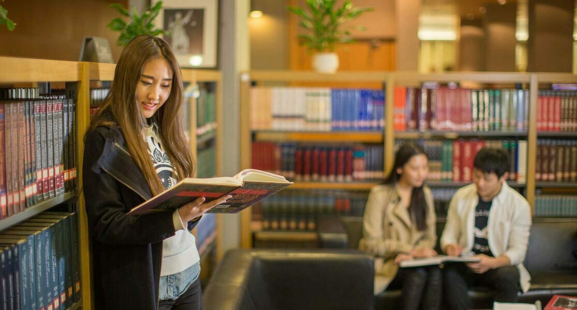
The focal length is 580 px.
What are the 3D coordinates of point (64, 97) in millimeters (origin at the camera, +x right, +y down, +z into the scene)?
(-642, -165, 1651)

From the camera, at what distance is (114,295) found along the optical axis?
157cm

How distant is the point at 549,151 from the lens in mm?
3984

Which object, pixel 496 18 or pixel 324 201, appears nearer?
pixel 324 201

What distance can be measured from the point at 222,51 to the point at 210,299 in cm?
222

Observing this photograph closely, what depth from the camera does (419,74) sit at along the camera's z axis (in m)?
3.95

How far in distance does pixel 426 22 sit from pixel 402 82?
7.07 m

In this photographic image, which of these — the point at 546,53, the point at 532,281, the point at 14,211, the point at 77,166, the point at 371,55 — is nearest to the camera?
the point at 14,211

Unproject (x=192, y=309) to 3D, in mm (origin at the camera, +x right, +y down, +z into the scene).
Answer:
(-300, 484, 1807)

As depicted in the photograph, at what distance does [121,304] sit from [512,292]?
2.31m

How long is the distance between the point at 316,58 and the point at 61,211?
277cm

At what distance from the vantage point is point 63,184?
1.59m

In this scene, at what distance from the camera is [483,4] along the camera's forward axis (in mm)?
7672

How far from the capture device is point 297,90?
13.5 ft

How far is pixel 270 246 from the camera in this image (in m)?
4.20

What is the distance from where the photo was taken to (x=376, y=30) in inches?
277

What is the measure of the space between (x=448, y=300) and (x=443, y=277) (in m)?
0.13

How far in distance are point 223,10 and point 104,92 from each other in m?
2.01

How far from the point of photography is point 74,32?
263 cm

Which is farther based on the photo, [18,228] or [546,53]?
[546,53]

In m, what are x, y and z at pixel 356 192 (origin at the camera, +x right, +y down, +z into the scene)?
(0.51, 0.28, 4.28)

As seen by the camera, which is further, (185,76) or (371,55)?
(371,55)

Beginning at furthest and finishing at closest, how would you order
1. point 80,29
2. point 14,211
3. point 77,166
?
point 80,29 → point 77,166 → point 14,211
